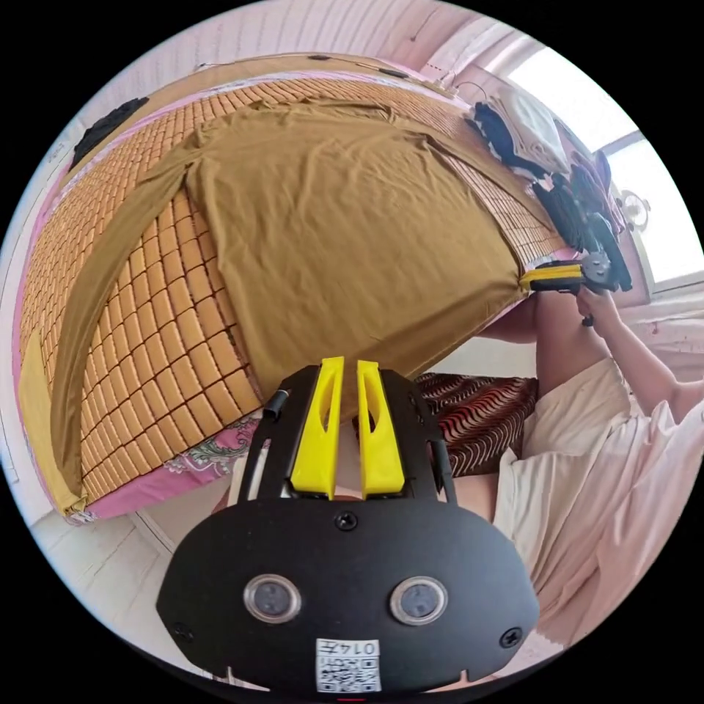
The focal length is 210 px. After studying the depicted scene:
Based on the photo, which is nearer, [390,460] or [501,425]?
[390,460]

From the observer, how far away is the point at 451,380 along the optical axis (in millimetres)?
567

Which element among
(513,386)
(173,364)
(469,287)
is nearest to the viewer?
(173,364)

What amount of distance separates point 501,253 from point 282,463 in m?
0.456

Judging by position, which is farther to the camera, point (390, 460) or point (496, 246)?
point (496, 246)

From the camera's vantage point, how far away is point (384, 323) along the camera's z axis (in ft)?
0.765

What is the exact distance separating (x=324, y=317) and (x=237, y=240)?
0.463ft

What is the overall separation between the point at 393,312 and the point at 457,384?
0.403 metres

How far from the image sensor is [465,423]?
0.348 m

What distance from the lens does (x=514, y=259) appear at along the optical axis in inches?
12.50

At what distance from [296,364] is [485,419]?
13.76 inches

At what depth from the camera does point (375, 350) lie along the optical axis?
0.754 feet

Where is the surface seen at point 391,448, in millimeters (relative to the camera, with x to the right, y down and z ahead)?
(14, 33, 71)

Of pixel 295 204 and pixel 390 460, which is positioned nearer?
pixel 390 460

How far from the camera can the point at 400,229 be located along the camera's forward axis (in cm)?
24.9

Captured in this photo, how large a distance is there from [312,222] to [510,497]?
0.442 meters

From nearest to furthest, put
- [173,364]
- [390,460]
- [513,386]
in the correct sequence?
[390,460], [173,364], [513,386]

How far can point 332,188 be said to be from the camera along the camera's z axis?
0.740 feet

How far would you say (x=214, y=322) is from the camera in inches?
7.26

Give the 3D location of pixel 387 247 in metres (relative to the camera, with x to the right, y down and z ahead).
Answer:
(0.042, -0.143, 0.241)

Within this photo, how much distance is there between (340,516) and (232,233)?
27.9 cm

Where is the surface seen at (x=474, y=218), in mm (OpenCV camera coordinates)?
(222, -263, 295)

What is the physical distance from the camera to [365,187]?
24.0cm
